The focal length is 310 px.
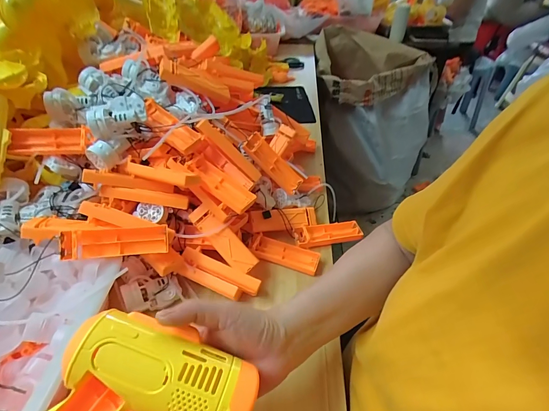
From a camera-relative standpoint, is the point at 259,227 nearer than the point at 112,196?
No

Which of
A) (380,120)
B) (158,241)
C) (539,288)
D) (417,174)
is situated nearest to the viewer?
(539,288)

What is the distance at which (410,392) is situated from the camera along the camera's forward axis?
225mm

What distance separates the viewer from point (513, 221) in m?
0.199

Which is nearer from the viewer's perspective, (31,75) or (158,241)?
(158,241)

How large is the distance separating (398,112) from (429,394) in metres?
1.257

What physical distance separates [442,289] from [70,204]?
1.395 feet

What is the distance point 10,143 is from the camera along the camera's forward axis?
398mm

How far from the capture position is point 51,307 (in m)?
0.325

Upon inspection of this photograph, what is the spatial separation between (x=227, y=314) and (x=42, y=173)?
0.341 metres

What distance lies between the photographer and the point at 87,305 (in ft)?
1.065

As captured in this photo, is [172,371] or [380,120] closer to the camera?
[172,371]

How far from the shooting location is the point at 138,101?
40.1 centimetres

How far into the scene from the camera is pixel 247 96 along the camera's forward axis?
0.560m

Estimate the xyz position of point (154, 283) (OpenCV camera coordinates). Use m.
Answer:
(-0.154, 0.100, 0.404)

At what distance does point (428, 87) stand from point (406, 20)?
0.296 meters

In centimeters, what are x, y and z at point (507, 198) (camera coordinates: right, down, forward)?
(15.5, -0.4, 20.9)

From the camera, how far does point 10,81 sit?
364 millimetres

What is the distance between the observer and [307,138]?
651 mm

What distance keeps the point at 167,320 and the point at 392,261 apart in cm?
24.3

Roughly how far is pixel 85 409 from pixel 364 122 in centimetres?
119.3

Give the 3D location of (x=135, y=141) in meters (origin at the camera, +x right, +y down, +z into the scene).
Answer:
(-0.189, -0.087, 0.427)

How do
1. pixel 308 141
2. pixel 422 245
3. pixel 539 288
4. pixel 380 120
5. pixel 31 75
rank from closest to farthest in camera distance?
pixel 539 288 → pixel 422 245 → pixel 31 75 → pixel 308 141 → pixel 380 120
